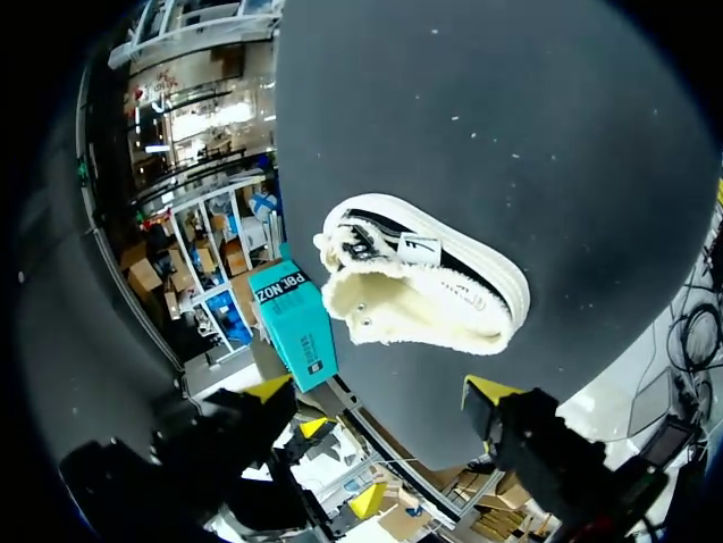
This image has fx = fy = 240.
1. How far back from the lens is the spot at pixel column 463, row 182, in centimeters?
18.1
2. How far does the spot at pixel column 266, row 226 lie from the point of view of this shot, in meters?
2.399
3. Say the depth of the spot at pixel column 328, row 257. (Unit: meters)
0.247
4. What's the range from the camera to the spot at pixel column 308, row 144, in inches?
14.8
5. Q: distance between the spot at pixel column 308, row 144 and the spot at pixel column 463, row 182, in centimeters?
30.6
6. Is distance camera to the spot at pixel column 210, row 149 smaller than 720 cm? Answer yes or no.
Yes.
